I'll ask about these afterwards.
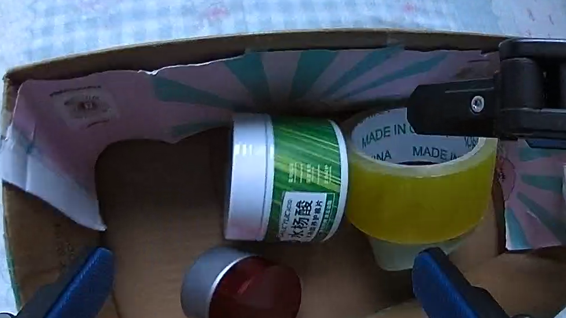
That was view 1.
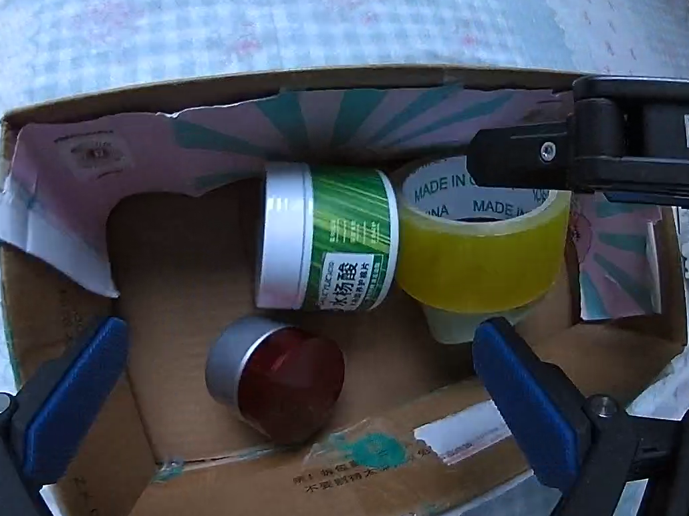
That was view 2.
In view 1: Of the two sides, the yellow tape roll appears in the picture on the right.
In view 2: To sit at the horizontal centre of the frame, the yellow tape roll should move left.
